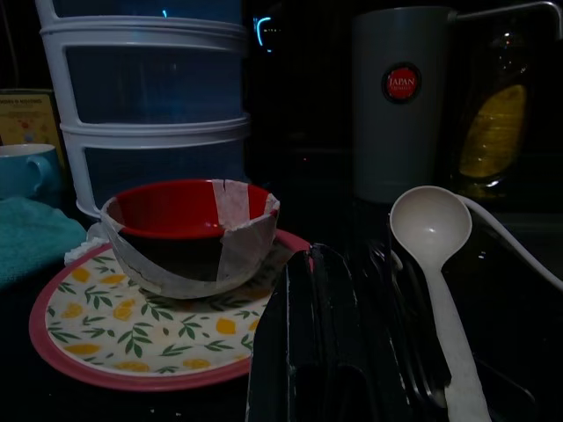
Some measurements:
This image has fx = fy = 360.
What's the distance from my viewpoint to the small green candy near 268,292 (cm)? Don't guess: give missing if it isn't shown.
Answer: missing
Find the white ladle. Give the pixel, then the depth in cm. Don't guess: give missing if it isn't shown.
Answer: 433,230, 33.1 centimetres
